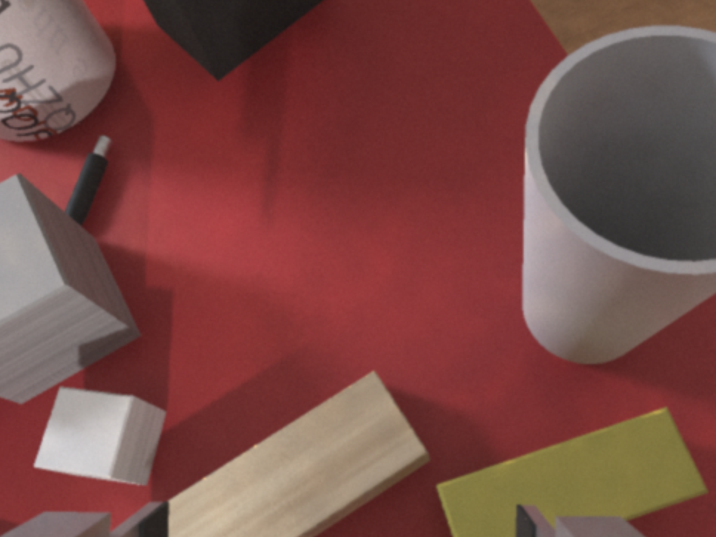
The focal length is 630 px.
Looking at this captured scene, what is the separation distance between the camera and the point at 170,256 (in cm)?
27.4

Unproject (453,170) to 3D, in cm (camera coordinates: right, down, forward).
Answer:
(4.1, -4.2, 27.3)

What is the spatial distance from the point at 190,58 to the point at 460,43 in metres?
0.130

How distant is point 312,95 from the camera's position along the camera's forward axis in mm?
300

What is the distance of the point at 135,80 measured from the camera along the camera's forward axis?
31.8cm

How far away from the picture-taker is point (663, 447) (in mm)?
183

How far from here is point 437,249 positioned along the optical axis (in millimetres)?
258

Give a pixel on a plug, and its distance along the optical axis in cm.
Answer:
[89, 181], 28.7 cm

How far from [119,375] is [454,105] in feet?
0.601

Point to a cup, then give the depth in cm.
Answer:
[659,182], 19.9 cm

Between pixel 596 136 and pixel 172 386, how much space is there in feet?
0.586

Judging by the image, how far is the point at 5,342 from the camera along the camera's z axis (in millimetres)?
220

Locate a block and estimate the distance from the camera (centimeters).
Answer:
(6, 293), 21.5 centimeters

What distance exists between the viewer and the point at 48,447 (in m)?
0.217

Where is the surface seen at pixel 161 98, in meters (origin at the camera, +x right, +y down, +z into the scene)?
(-0.092, -0.080, 0.311)

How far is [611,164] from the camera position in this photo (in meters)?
0.200
